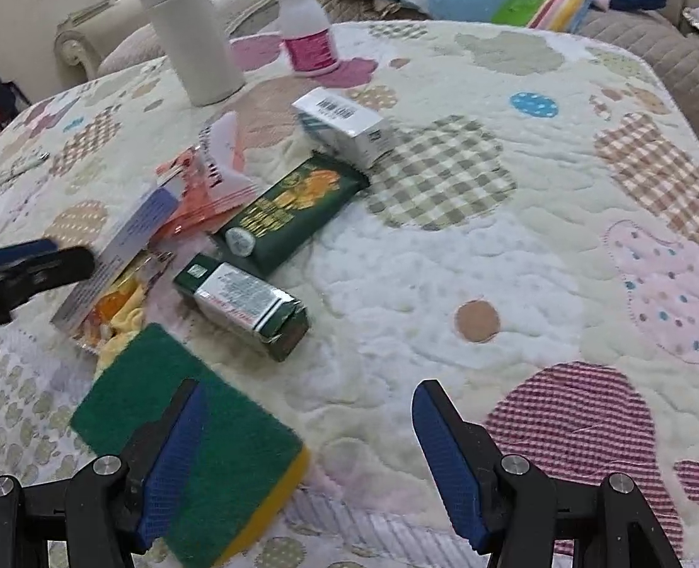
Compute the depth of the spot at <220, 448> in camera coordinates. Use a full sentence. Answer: Seen from the camera, the spot at <220, 448> lies at a depth of 12.6 centimeters.
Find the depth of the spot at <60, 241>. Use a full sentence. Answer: From where the picture was taken, the spot at <60, 241> is about 27.2 centimeters away.
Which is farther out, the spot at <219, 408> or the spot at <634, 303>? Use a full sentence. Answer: In this photo, of the spot at <219, 408> and the spot at <634, 303>, the more distant one is the spot at <634, 303>.
